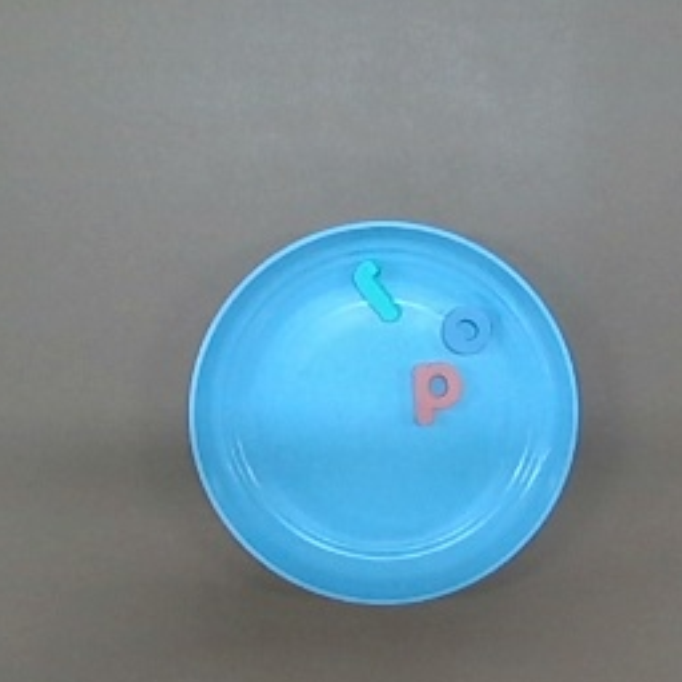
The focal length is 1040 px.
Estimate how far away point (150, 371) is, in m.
0.545
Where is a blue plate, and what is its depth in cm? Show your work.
Location: (384, 382)
Opposite edges: (190, 412), (576, 412)
Span in pixels = 576 − 190 = 386 px
Actual span ≈ 19.7 cm
Depth = focal length × actual span ÷ span in pixels = 1040 × 19.7 ÷ 386 = 53.1 cm
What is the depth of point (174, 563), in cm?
56.3
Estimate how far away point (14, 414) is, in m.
0.548
